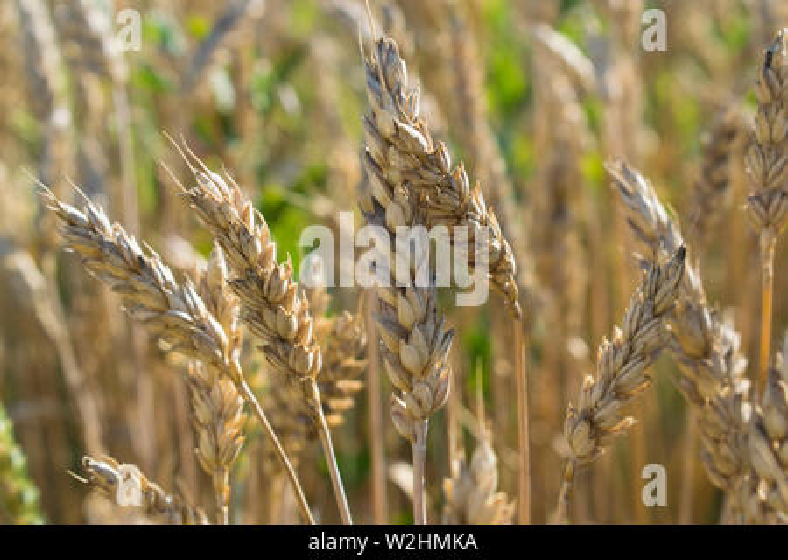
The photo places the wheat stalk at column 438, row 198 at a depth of 386 mm.
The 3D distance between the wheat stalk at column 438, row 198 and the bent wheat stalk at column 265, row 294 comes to 62 mm.
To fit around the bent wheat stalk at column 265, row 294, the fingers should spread 18 mm.
